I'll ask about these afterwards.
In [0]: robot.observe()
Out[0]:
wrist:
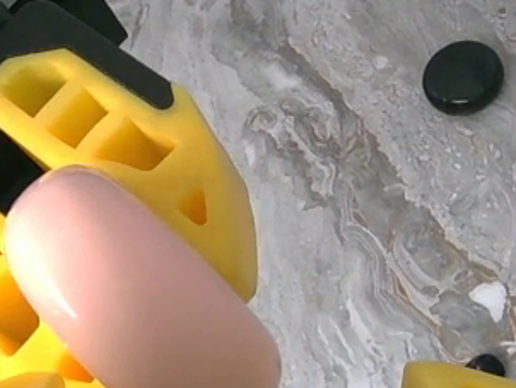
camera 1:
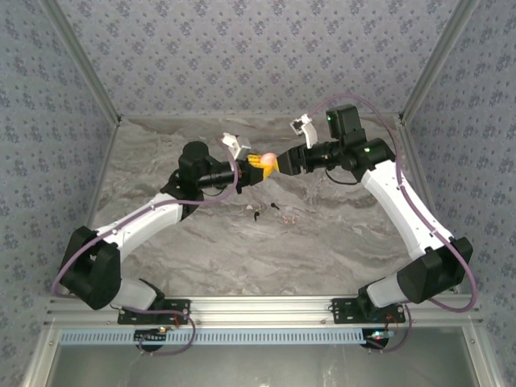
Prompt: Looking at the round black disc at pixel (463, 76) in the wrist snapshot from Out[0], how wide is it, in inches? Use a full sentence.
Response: The real-world width of the round black disc at pixel (463, 76) in the wrist snapshot from Out[0] is close to 1.9 in.

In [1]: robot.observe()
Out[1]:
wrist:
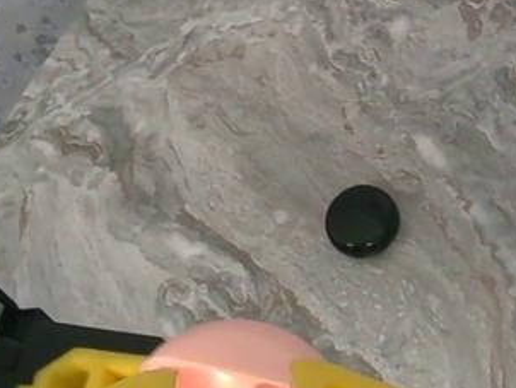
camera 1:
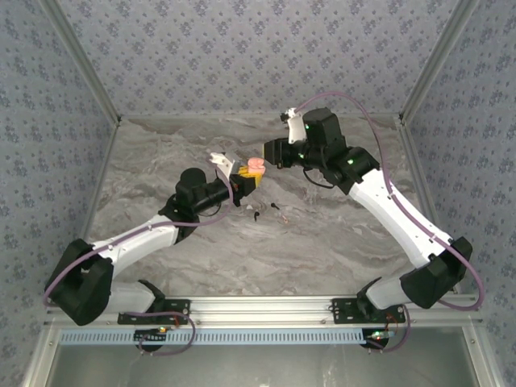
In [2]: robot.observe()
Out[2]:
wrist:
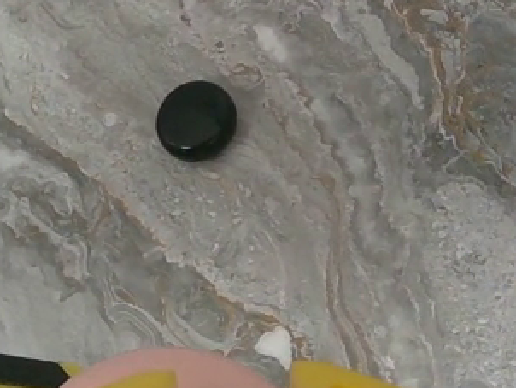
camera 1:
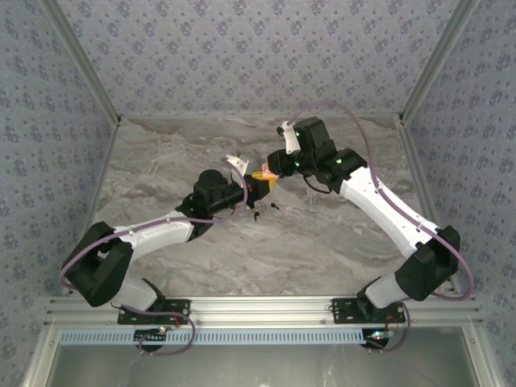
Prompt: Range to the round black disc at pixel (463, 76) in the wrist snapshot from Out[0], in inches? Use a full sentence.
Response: The scene depth at the round black disc at pixel (463, 76) in the wrist snapshot from Out[0] is 16.0 in.

